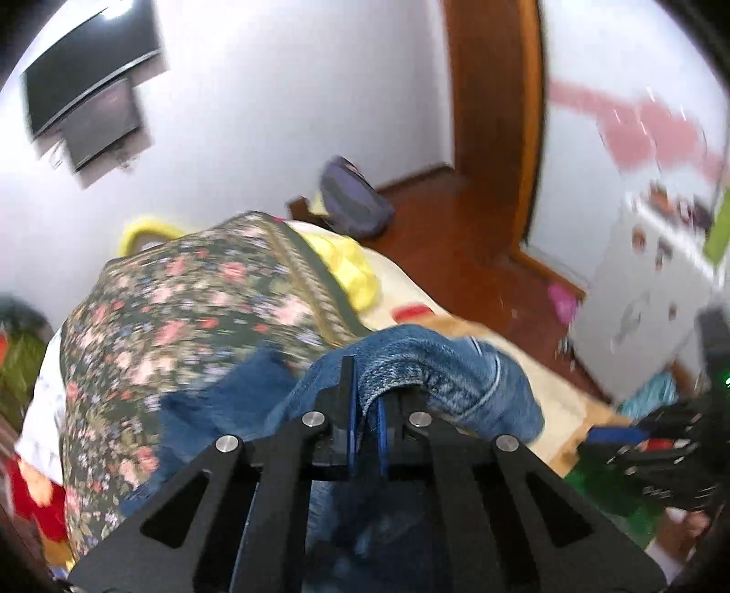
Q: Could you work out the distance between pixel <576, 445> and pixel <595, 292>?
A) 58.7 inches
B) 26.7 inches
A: B
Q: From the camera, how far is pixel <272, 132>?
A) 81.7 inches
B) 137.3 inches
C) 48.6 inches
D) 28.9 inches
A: C
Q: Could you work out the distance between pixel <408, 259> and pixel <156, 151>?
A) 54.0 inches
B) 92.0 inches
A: A
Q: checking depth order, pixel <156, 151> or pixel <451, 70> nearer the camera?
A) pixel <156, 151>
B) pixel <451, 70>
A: A
